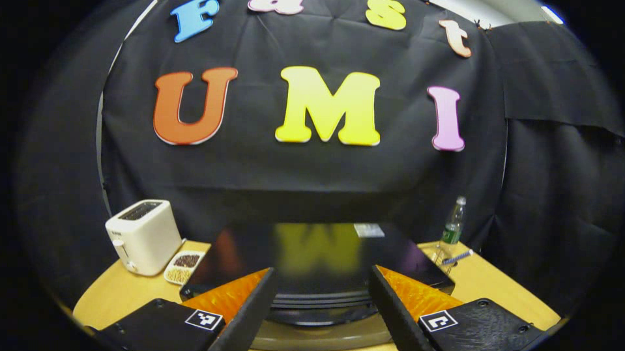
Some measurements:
Operator: camera to the point at (x=435, y=301) distance pls
In cm, please.
Robot: 8.0 centimetres.
Operator: What is the true 3D distance from the point at (x=309, y=159) to the point at (x=401, y=81) in cm?
Robot: 43.8 centimetres.
Operator: In this picture, how far from the camera is the point at (x=401, y=81) in cm?
Robot: 59.7 centimetres.
Operator: What is the distance between the camera and the point at (x=297, y=60) in cm?
Robot: 57.6 centimetres.
Operator: Compute the depth of the point at (x=435, y=165) in camera coordinates. In cm, please.
Robot: 63.2 centimetres.
